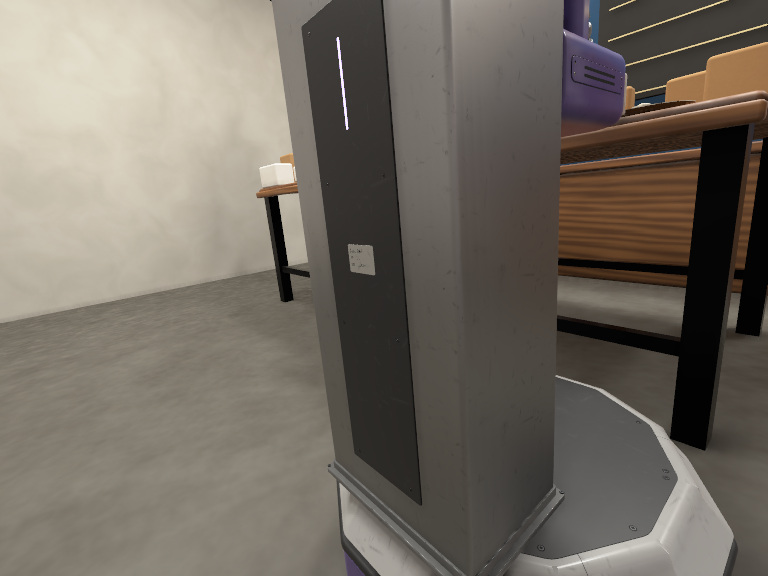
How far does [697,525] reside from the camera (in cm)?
47.1

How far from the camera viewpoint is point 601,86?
1.450 ft

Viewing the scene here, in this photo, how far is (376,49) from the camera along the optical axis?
321mm

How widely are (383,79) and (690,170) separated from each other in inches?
95.11

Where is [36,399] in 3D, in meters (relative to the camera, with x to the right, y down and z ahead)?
(-1.409, 0.452, 1.496)

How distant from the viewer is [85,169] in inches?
119.00

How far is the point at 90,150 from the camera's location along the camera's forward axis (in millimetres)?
3028

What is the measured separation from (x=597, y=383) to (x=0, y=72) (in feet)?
13.772

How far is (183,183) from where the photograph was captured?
11.440 ft

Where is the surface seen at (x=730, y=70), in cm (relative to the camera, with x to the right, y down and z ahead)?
(110.7, -69.5, 117.9)

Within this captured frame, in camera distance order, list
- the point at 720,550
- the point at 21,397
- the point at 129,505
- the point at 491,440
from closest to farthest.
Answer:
the point at 491,440 → the point at 720,550 → the point at 129,505 → the point at 21,397

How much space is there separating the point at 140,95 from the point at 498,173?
394.2cm

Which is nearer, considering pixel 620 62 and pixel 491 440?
pixel 491 440

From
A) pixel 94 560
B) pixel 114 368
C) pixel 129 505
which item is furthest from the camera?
pixel 114 368

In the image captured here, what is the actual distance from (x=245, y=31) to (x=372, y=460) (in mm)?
4436

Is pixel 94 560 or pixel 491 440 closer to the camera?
pixel 491 440

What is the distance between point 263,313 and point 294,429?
1.420m

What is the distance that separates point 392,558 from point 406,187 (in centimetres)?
46.9

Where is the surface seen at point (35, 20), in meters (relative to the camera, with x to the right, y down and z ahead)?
(-2.585, -1.984, 2.737)

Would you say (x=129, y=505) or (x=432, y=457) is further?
(x=129, y=505)

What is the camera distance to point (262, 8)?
374.3cm

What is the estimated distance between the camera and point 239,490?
90.8 cm

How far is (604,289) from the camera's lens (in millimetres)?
2272
